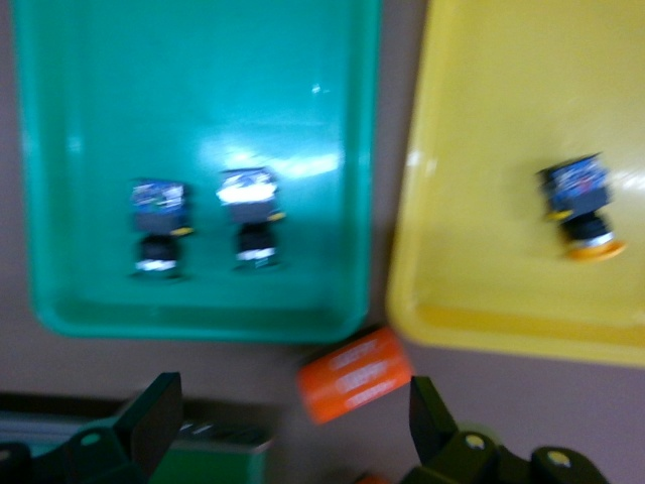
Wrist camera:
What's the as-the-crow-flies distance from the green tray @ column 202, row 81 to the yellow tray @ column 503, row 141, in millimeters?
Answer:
240 mm
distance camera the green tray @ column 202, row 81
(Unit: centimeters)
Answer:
29.8 cm
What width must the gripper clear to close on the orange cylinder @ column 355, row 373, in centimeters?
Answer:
4.5 cm
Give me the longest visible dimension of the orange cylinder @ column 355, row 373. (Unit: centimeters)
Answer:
8.5 cm
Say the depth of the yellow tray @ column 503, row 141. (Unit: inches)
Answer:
12.1 in
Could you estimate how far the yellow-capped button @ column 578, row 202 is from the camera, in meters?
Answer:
0.289 m
